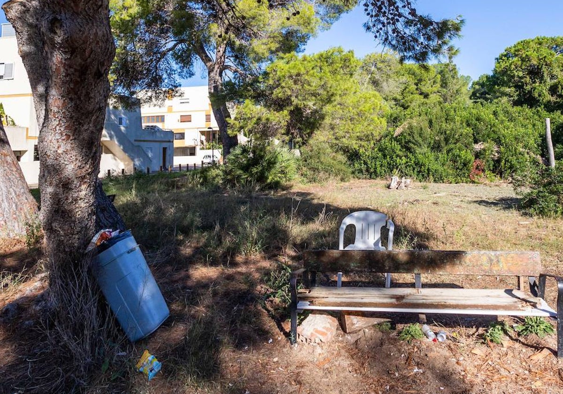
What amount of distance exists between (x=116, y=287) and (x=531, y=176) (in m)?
7.56

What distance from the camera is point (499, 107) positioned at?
16.8 meters

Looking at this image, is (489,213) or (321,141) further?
(321,141)

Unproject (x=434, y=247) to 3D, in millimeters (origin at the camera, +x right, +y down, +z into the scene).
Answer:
(1983, 659, 5324)

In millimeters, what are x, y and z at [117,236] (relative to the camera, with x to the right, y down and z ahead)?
(-1275, 304, 3189)

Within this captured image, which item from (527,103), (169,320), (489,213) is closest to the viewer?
(169,320)

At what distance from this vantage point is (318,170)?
15.9 m

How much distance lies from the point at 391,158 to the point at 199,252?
13.0 meters

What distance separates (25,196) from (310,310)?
4751mm

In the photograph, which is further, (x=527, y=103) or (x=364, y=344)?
(x=527, y=103)

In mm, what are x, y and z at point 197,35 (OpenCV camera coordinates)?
(-2822, -5430, 13859)

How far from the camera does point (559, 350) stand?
284cm

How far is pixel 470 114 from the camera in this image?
16203mm

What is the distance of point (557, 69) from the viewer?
20.7 m

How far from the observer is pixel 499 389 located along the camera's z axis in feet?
8.45

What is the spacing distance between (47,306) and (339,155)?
1442 centimetres

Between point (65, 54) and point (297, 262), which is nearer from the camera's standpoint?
point (65, 54)

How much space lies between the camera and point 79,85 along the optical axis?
9.87 ft

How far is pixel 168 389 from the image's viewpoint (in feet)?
8.36

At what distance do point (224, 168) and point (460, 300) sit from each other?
11.8 meters

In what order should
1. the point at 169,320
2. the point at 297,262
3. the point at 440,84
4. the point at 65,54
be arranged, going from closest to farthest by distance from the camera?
the point at 65,54 < the point at 169,320 < the point at 297,262 < the point at 440,84

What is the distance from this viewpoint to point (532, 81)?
21938mm

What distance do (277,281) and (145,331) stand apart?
134 centimetres
